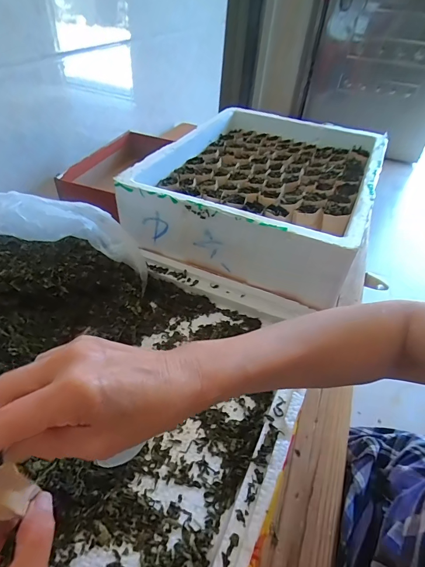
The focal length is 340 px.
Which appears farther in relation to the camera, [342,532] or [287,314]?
[287,314]

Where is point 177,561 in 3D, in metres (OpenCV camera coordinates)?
(-0.030, 0.242, 0.293)

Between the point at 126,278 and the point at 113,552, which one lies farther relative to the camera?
the point at 126,278

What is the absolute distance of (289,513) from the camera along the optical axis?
0.346 metres

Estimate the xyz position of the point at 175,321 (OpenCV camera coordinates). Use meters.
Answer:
(-0.054, 0.056, 0.493)

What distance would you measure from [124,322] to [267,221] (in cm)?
23.7

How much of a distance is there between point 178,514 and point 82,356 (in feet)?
0.732

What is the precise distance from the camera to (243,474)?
338 millimetres

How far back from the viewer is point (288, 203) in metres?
0.565

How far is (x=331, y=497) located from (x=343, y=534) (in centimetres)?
3.3

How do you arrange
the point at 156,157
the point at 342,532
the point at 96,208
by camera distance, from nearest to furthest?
the point at 342,532, the point at 96,208, the point at 156,157

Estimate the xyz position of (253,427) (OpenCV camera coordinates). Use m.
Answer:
(0.046, 0.160, 0.373)

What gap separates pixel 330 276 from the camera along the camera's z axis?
445 millimetres

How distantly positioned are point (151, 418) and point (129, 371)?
31 mm

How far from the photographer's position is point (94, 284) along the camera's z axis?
1.574 ft

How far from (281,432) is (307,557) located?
0.111 metres

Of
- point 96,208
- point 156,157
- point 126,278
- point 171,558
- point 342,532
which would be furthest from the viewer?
point 156,157

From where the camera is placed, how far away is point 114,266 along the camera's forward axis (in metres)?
0.496

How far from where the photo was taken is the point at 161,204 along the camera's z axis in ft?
1.613

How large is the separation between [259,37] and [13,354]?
2.277 metres

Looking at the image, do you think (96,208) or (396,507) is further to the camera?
(96,208)

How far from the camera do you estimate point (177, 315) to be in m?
0.500

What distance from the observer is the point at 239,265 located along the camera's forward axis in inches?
19.89
